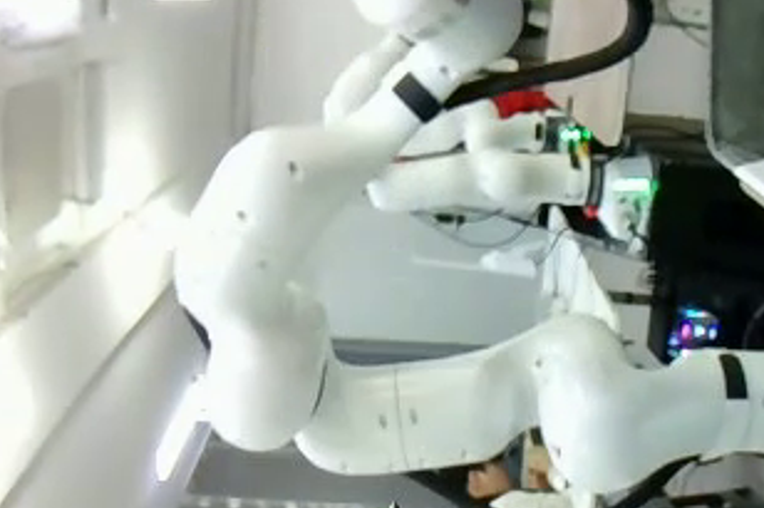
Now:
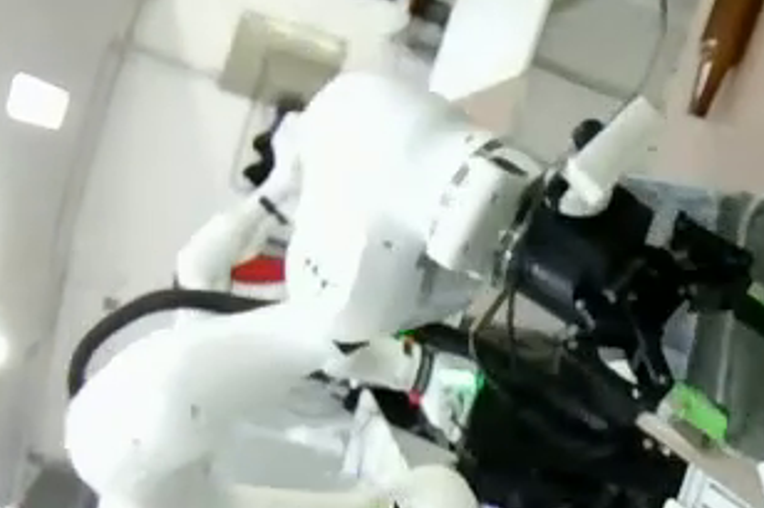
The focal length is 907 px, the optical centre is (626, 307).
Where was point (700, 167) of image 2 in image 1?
out of view
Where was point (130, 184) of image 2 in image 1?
[298, 38]
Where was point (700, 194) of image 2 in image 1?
out of view
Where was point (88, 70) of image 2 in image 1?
out of view
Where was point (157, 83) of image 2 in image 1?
out of view
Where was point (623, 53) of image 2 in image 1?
out of view
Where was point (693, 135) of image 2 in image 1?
out of view
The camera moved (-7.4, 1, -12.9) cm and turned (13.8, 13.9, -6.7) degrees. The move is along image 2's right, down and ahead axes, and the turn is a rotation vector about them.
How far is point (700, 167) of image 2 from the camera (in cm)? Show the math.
Same point in image 1: out of view, so can't triangulate
Depth ≈ 109.9 cm
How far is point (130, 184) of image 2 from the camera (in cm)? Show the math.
Same point in image 1: (298, 38)
Lens distortion: too large to triangulate
Depth ≈ 518.7 cm
